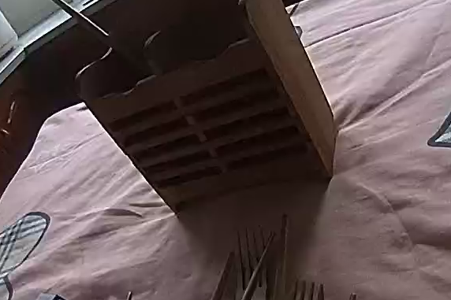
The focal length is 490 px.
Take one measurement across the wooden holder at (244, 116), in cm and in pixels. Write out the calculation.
Real size ~ 12.7 cm
Opposite edges: (170, 26), (248, 185)
Size in pixels = sqrt((248 - 170)**2 + (185 - 26)**2) = 177 px
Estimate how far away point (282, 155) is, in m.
0.34
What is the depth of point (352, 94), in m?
0.40
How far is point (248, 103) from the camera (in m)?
0.31
